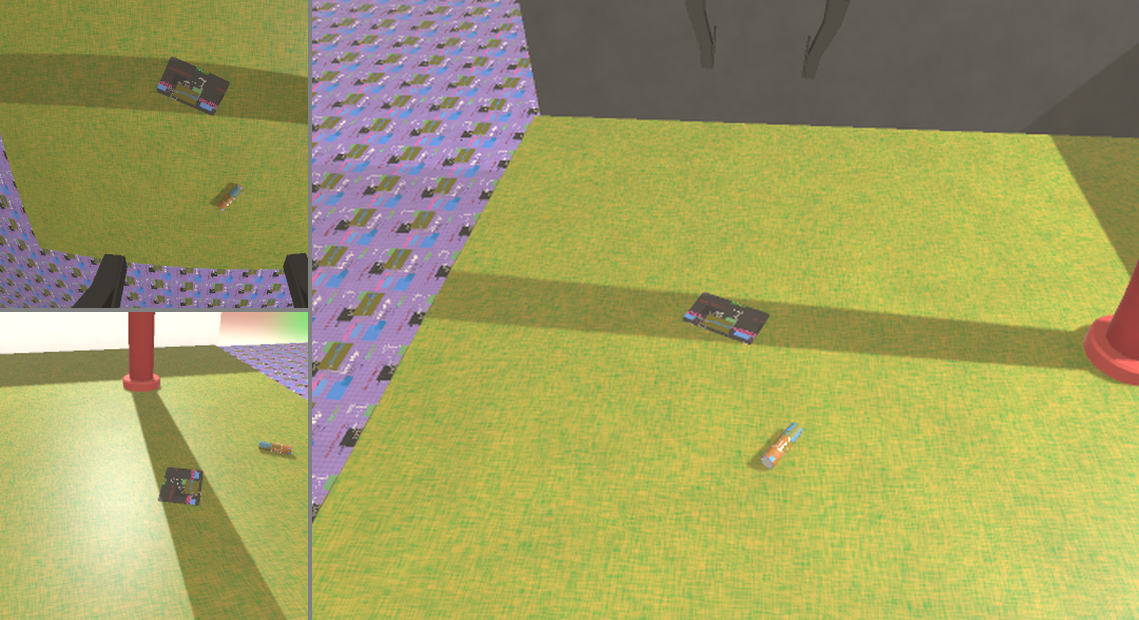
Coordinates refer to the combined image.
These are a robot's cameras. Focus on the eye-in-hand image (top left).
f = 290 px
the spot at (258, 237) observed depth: 49.0 cm
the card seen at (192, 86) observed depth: 37.8 cm
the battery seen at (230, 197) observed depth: 44.0 cm
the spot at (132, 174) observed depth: 46.7 cm
